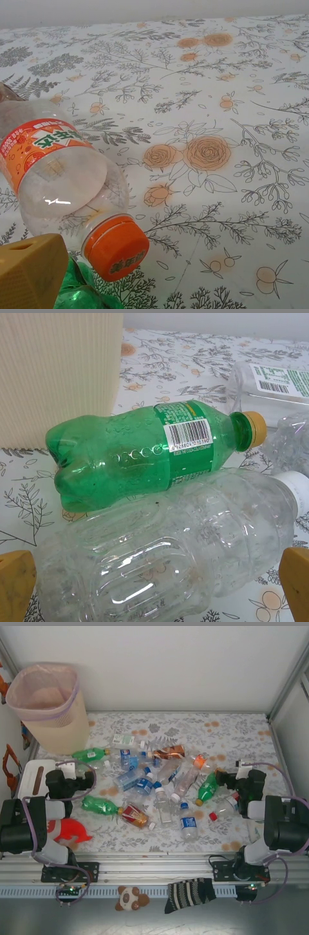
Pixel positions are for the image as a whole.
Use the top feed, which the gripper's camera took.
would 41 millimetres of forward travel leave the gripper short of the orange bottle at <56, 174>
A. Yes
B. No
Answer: A. Yes
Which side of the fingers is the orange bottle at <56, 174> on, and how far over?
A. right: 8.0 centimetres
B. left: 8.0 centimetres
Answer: B. left: 8.0 centimetres
